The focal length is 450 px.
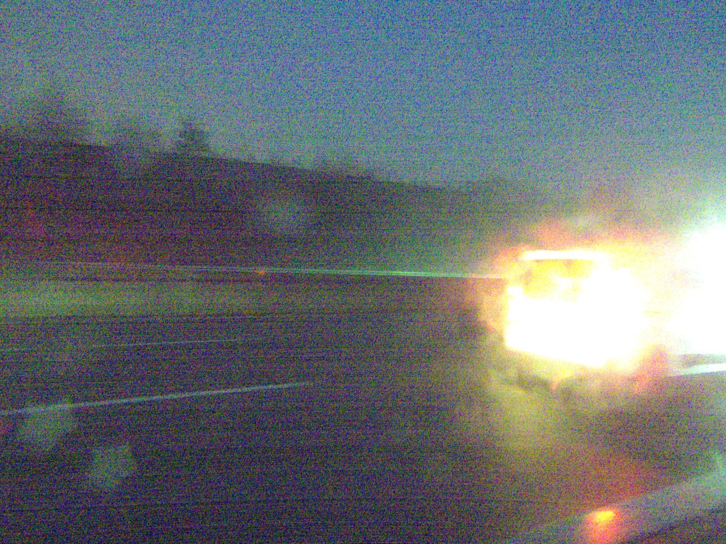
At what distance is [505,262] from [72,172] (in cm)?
4927

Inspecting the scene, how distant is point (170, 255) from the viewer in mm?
38149

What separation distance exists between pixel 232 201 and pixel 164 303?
3238 cm

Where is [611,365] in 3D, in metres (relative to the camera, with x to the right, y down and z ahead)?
(2.76, 1.00, 4.84)

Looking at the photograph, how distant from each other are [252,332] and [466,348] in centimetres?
616

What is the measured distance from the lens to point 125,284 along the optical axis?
12.9m

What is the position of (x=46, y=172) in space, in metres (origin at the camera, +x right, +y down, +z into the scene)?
(-29.63, -8.92, 43.18)

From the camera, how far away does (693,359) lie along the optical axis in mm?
5458

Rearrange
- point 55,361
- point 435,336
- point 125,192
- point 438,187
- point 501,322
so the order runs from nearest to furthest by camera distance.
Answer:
point 501,322
point 435,336
point 55,361
point 125,192
point 438,187

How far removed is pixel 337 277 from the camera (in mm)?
17553

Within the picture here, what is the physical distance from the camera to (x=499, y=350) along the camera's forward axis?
434cm

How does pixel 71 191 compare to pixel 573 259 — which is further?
pixel 71 191

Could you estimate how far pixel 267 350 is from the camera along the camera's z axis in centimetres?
771

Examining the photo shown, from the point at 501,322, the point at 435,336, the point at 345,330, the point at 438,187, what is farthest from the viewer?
the point at 438,187

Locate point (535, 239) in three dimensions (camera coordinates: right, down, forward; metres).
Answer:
(1.87, -0.34, 4.77)

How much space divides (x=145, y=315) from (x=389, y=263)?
34.8 metres

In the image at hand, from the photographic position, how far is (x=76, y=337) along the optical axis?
8.68m

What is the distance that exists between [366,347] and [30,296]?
946cm

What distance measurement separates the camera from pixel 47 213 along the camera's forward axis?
37157 mm

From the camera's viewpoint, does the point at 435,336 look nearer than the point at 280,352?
Yes

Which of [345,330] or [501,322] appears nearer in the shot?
[501,322]

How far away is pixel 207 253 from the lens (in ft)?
129

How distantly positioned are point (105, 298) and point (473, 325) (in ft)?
37.9
